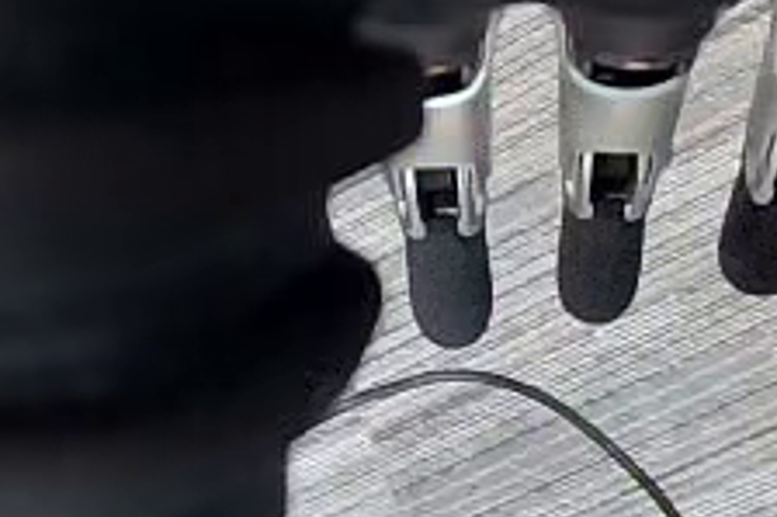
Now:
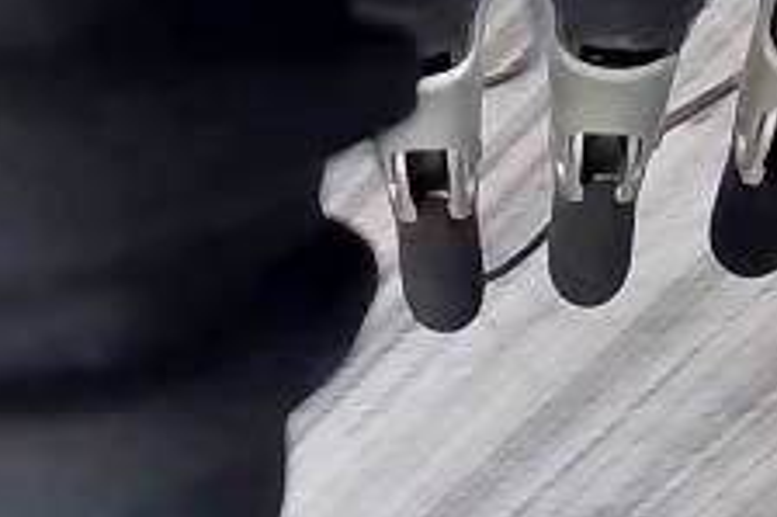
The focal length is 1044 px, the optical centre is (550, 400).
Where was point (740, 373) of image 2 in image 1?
out of view
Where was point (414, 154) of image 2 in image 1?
on the gripper
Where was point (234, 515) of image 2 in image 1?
on the gripper
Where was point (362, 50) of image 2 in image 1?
on the gripper
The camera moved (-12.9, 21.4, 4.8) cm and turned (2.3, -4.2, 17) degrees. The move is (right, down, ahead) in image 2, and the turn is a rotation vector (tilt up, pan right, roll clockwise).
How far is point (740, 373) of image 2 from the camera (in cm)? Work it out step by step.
In image 1: out of view, so can't triangulate
Depth by eye ~ 59.2 cm
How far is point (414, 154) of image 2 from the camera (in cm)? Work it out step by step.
In image 1: it moves with the camera, so can't triangulate
Depth by eye ~ 14.2 cm
